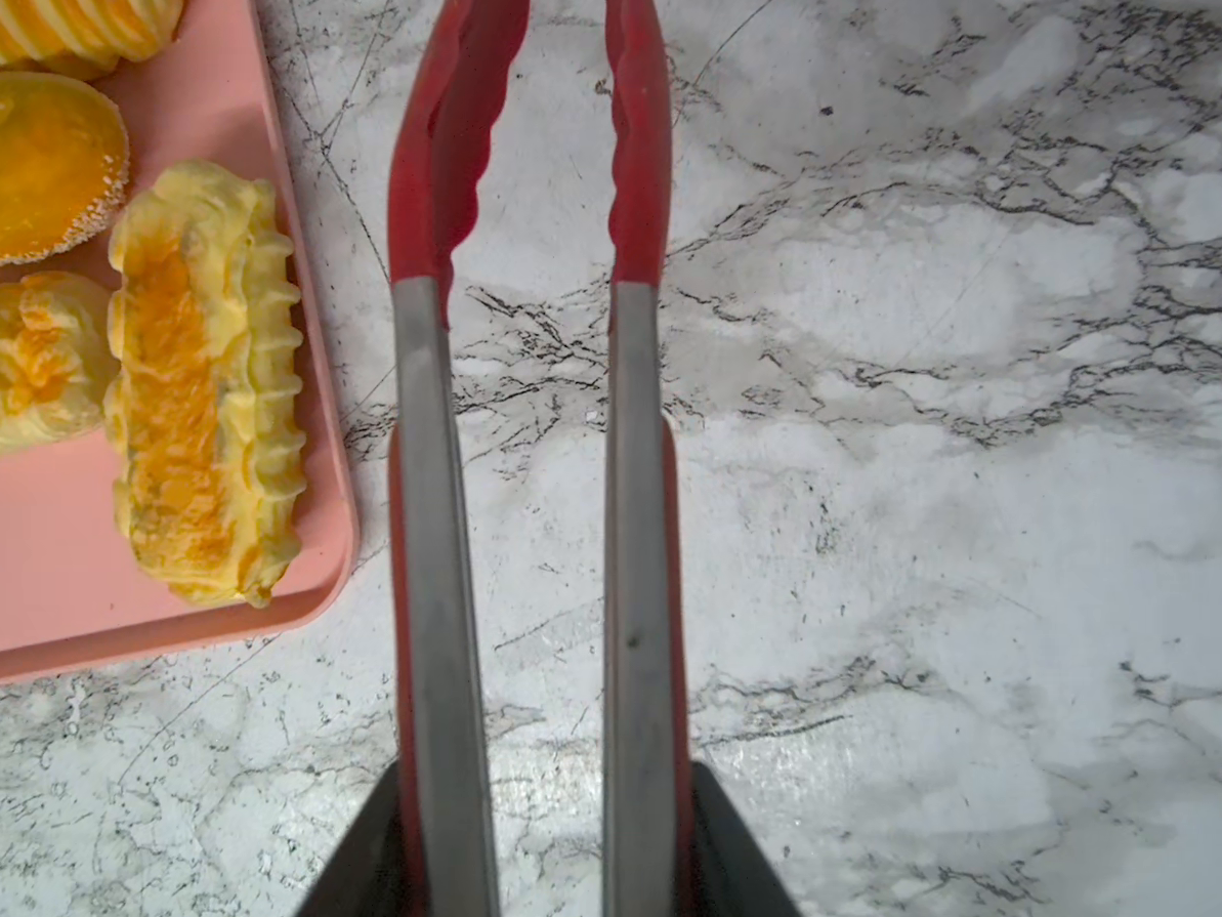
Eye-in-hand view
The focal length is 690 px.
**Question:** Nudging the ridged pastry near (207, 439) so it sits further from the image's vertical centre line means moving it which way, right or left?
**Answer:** left

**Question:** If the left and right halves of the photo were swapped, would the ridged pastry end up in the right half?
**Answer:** yes

